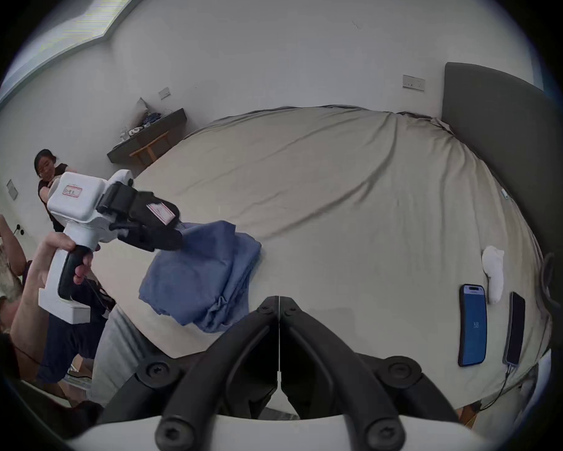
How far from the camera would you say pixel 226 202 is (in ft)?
1.49

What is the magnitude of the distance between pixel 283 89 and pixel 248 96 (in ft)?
0.99

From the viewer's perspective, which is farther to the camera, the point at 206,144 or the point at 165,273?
the point at 206,144

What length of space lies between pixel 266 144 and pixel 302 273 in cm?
59.2

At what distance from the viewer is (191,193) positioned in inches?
20.73

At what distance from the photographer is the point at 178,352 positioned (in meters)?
0.20

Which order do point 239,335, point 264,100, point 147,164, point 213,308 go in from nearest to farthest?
point 239,335 < point 213,308 < point 264,100 < point 147,164

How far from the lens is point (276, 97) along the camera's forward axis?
113.9cm

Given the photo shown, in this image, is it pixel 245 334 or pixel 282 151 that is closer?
pixel 245 334

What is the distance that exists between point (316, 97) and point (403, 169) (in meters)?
1.00

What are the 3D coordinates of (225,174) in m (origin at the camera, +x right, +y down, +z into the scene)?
(-0.191, -0.173, 0.564)

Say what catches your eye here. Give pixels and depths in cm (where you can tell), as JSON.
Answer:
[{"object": "dark headboard", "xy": [495, 143]}, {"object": "small white cloth", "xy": [491, 274]}, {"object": "wall shelf", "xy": [150, 133], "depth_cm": 108.9}, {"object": "short-sleeved shirt", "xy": [205, 274], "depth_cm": 24.8}]

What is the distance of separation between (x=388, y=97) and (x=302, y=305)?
140.3 centimetres

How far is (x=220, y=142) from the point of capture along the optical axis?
33.16 inches

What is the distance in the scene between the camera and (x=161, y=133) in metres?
1.19

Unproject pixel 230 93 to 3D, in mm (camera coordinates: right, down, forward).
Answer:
(-430, -1117, 1171)

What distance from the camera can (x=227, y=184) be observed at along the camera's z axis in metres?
0.52

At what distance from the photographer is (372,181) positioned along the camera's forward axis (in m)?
0.41
